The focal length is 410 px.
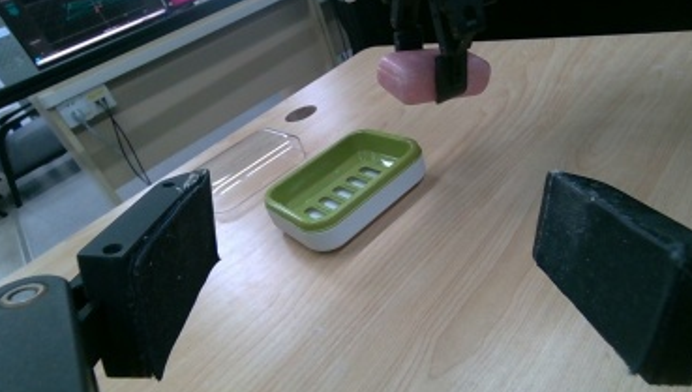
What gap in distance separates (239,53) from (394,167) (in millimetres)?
1592

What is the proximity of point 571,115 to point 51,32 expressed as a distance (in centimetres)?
185.9

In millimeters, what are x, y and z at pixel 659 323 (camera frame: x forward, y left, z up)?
(70, -53, -21)

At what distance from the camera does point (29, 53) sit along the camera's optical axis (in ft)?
4.933

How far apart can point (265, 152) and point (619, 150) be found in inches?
14.59

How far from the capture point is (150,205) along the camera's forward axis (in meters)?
0.082

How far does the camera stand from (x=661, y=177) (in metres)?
0.290

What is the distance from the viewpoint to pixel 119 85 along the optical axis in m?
1.471

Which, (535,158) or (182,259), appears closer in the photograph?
(182,259)

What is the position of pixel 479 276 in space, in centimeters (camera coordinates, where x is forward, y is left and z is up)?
(26.9, -8.7, -5.2)

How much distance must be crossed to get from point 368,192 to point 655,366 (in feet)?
0.834

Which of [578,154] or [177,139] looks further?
[177,139]

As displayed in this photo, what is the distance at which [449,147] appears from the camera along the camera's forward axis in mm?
398

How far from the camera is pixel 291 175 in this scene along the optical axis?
37.5 cm

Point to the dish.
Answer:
(346, 188)

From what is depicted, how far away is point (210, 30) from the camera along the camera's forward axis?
5.234 ft

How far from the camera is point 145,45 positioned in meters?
1.466

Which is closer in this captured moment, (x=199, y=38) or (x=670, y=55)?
(x=670, y=55)
